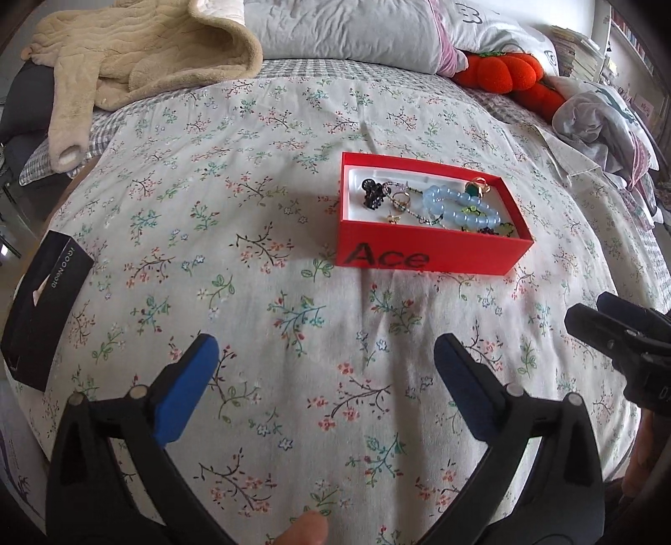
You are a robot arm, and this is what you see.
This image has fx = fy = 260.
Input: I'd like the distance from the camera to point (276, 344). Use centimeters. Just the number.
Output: 18.7
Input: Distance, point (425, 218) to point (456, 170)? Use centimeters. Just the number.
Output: 7.3
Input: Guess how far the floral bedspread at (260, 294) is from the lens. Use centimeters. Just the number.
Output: 20.9
